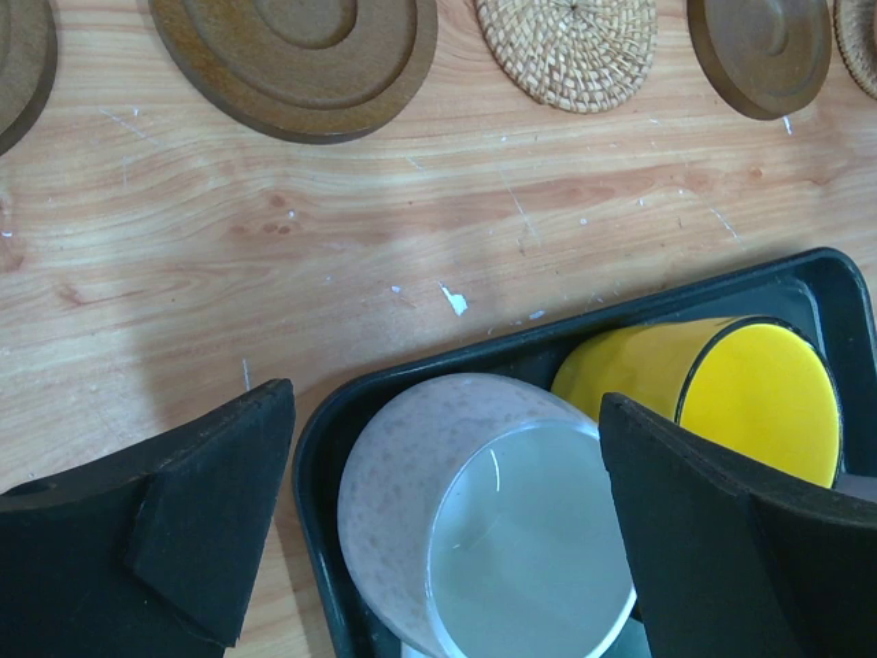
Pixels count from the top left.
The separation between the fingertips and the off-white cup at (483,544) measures 99 mm.
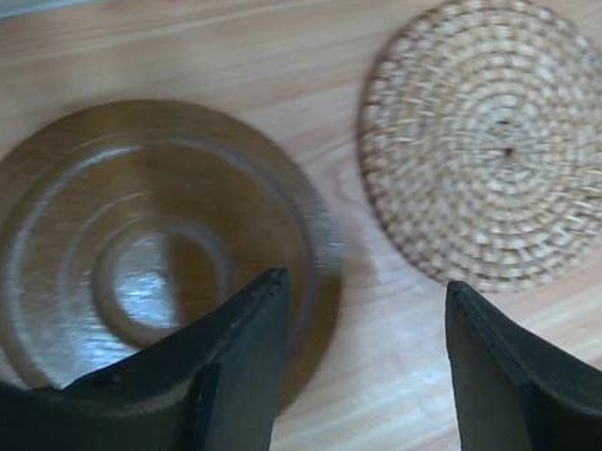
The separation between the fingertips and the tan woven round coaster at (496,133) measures 82 mm.
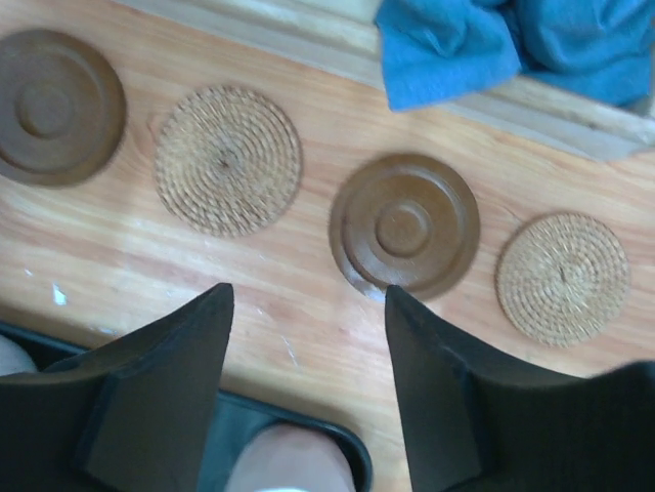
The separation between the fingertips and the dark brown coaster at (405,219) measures 158 mm.
